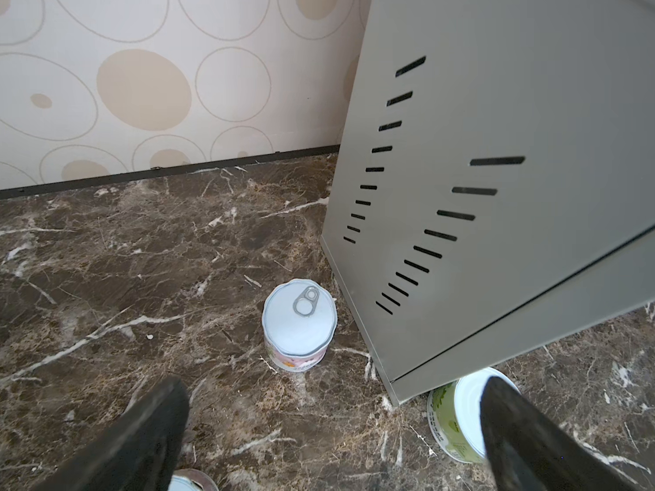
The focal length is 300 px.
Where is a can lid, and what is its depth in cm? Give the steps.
Position in the image: (299, 322)
Opposite edges: (263, 314), (336, 320)
Apparent span = sqrt((336 - 263)^2 + (320 - 314)^2) = 73 px
True span ≈ 7.3 cm
Depth = focal length * true span / apparent span = 300 * 7.3 / 73 = 30.0 cm
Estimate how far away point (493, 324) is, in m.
0.167
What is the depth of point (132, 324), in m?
0.322
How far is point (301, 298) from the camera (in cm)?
30.5
